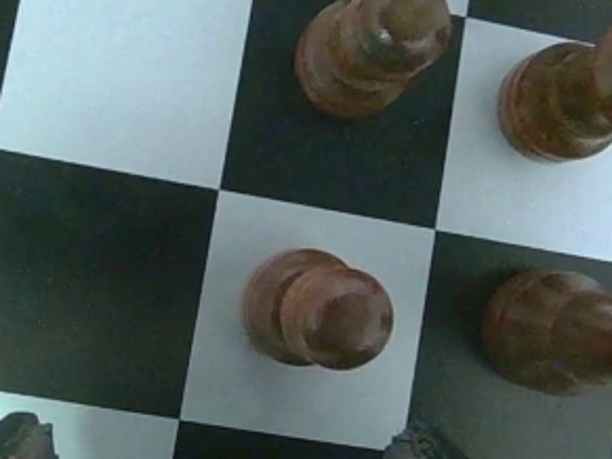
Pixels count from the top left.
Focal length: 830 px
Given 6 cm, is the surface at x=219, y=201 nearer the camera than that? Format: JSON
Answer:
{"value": false}
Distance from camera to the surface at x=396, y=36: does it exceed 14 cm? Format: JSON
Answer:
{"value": false}
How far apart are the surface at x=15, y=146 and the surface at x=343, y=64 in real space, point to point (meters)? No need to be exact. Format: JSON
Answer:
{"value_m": 0.05}
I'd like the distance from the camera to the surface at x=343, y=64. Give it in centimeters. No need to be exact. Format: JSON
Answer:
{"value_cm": 10}
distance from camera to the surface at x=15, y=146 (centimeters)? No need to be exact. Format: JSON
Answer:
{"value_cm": 11}
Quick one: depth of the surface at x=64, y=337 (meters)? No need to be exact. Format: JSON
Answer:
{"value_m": 0.11}
